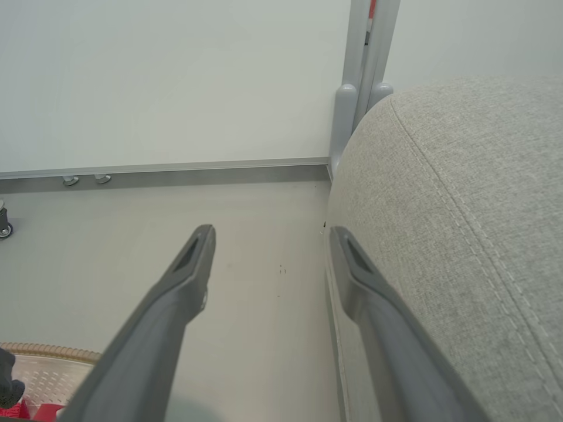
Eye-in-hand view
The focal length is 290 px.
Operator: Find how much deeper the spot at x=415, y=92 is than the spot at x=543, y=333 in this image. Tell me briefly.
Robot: Close to 6.1 inches.
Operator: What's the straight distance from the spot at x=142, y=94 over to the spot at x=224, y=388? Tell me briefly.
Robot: roughly 20.3 inches
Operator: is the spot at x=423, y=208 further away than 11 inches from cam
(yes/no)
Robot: No.
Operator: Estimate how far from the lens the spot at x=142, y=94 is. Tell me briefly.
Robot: The camera is 20.5 inches from the spot at x=142, y=94.
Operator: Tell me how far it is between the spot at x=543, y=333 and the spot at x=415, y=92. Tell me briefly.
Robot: That's roughly 8.8 inches.
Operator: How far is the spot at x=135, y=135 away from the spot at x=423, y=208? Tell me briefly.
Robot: About 22.7 inches.
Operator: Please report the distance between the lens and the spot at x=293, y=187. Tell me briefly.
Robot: Estimated at 26.9 inches.
